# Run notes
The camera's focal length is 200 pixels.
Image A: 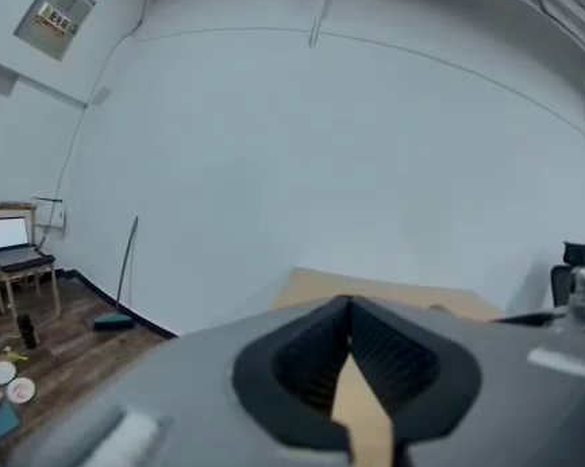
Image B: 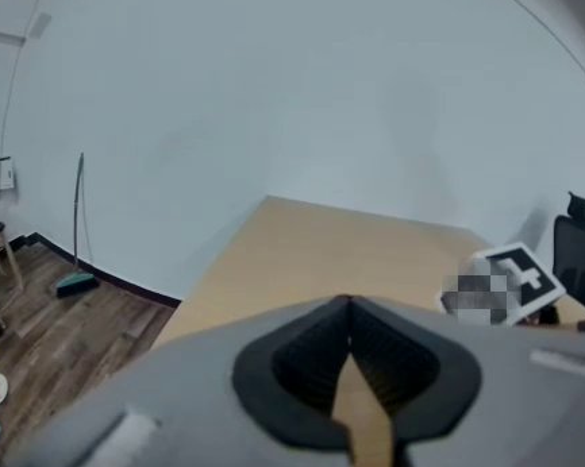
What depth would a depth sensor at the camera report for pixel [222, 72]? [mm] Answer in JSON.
{"value_mm": 589}

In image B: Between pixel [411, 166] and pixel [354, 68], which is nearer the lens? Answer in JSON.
{"value": "pixel [354, 68]"}

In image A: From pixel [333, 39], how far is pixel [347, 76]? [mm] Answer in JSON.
{"value_mm": 278}

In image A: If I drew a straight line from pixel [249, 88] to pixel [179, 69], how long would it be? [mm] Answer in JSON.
{"value_mm": 558}

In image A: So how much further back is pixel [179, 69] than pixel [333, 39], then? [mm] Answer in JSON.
{"value_mm": 179}

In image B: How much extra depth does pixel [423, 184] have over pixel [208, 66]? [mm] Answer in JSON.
{"value_mm": 116}

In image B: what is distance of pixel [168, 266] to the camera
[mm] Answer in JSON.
{"value_mm": 946}

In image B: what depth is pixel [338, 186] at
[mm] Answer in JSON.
{"value_mm": 730}

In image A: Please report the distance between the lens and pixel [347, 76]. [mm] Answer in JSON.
{"value_mm": 845}

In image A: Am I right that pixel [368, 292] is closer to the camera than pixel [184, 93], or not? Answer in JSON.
{"value": true}

